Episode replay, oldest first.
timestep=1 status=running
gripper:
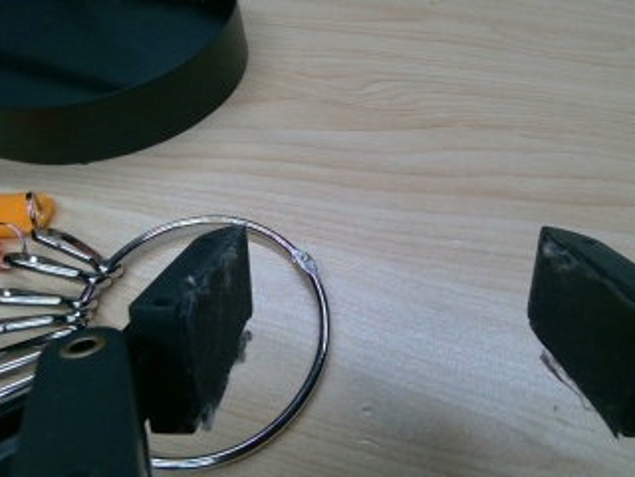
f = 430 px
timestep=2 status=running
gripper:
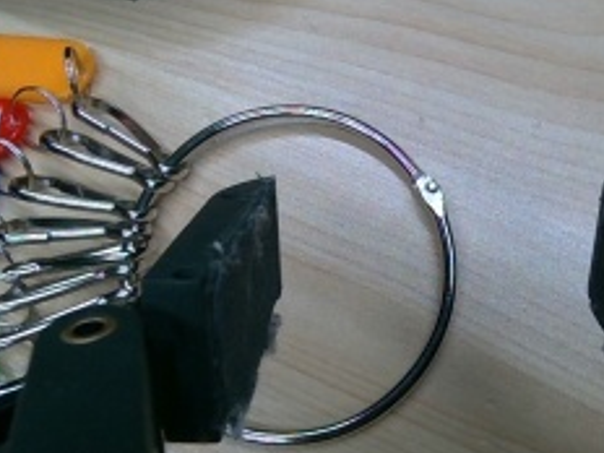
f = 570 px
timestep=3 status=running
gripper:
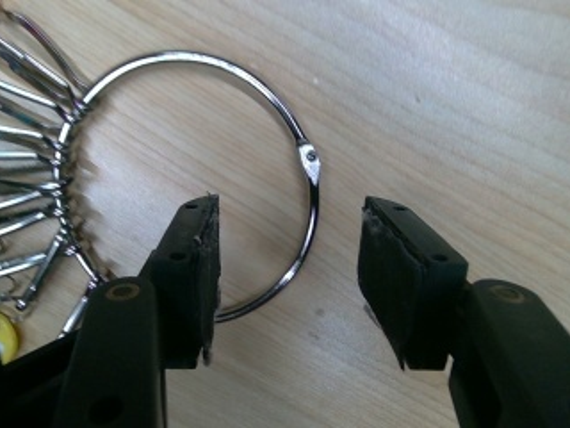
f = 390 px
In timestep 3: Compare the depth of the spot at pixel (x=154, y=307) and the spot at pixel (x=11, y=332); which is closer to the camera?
The spot at pixel (x=154, y=307)
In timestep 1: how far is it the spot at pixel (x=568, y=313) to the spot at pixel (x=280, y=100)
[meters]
~0.175 m
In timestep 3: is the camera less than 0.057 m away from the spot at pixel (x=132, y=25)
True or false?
False
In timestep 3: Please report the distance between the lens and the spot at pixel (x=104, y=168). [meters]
~0.124 m
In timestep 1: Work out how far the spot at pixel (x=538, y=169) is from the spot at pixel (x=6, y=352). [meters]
~0.207 m
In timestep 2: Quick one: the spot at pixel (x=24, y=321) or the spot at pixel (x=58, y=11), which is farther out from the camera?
The spot at pixel (x=58, y=11)
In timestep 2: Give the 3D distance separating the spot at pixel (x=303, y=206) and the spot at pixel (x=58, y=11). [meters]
~0.106 m
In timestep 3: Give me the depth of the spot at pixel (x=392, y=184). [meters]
~0.131 m
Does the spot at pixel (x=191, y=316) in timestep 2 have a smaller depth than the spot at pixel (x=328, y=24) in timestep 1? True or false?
True
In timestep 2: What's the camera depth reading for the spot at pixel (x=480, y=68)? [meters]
~0.160 m
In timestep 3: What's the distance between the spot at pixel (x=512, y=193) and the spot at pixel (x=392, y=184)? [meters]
~0.040 m
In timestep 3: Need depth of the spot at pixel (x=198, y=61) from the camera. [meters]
~0.119 m
